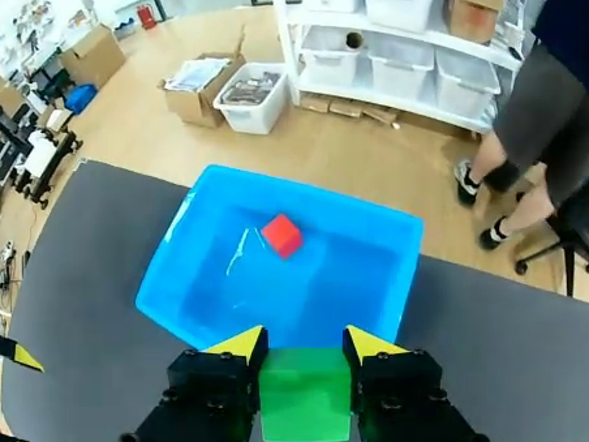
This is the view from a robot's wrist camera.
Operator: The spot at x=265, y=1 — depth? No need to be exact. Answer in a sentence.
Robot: The spot at x=265, y=1 has a depth from the camera of 231 cm.
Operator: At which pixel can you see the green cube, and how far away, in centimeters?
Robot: x=304, y=398, 9 cm
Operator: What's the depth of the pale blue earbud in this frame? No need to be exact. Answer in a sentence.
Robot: I can't answer that: there isn't a pale blue earbud in the photo.
